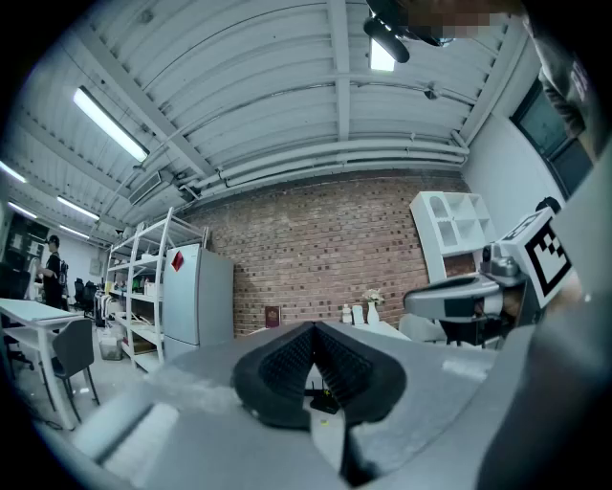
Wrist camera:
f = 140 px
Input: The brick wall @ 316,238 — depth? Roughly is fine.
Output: About 154 cm from the camera.
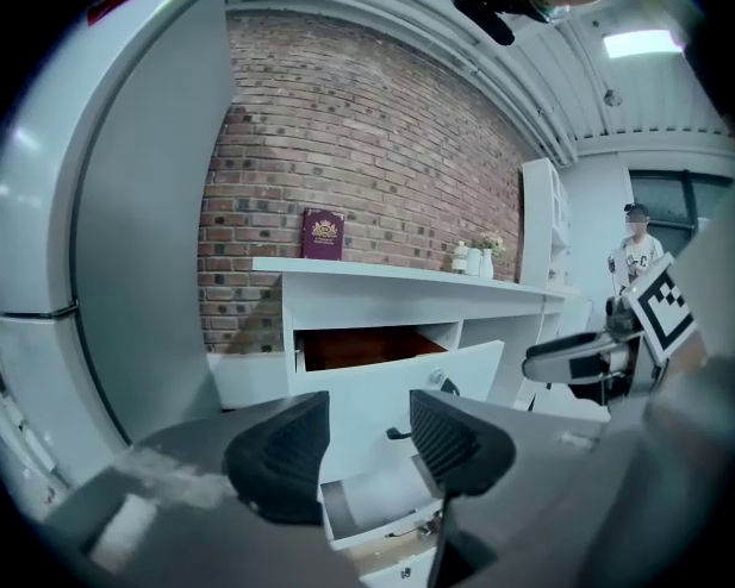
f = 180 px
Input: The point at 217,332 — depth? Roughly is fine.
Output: About 61 cm from the camera.
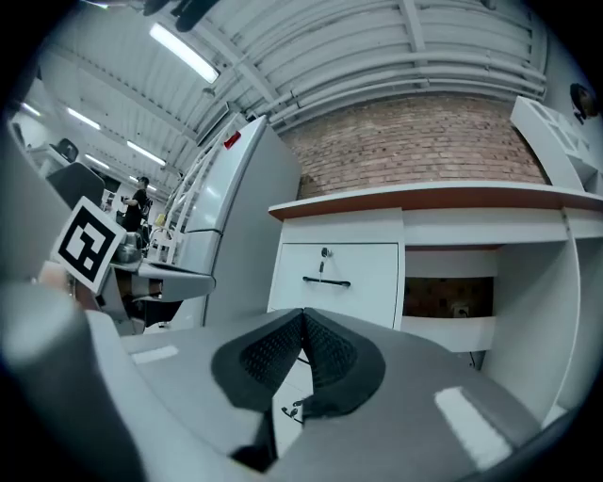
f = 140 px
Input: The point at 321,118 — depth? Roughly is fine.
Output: About 145 cm from the camera.
